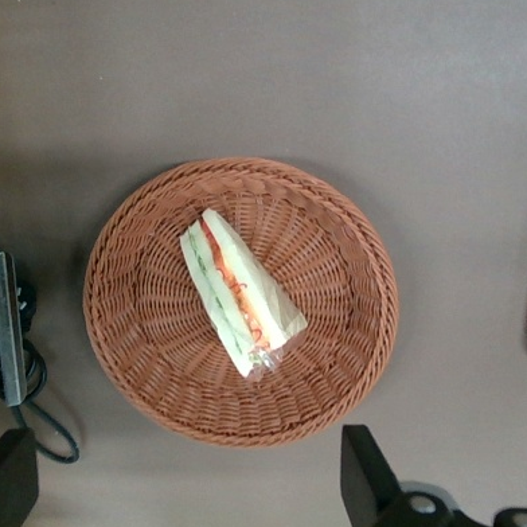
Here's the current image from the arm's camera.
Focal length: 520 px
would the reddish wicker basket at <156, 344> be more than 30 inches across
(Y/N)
N

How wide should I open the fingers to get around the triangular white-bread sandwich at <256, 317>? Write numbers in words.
Two inches

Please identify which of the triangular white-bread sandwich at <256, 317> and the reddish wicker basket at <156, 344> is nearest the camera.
The triangular white-bread sandwich

